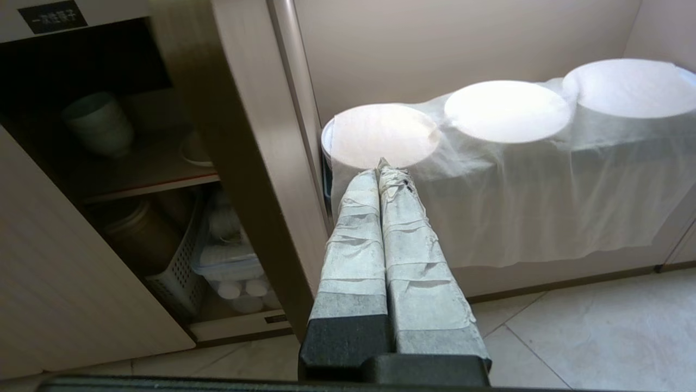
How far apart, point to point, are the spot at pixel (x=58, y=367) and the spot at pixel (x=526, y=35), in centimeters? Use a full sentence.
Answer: The actual distance between the spot at pixel (x=58, y=367) and the spot at pixel (x=526, y=35) is close to 151.3 cm.
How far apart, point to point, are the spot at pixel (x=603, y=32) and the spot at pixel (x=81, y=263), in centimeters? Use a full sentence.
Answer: The actual distance between the spot at pixel (x=603, y=32) and the spot at pixel (x=81, y=263) is close to 133.9 cm.
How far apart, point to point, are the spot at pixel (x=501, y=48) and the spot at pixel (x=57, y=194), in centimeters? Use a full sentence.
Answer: The actual distance between the spot at pixel (x=501, y=48) and the spot at pixel (x=57, y=194) is close to 102.2 cm.
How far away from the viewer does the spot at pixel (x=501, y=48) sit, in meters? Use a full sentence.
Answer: The estimated depth of the spot at pixel (x=501, y=48) from the camera is 0.905 m.
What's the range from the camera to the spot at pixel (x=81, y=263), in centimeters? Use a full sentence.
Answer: The depth of the spot at pixel (x=81, y=263) is 68.8 cm.
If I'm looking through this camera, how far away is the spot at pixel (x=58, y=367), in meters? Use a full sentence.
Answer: The spot at pixel (x=58, y=367) lies at roughly 0.930 m from the camera.
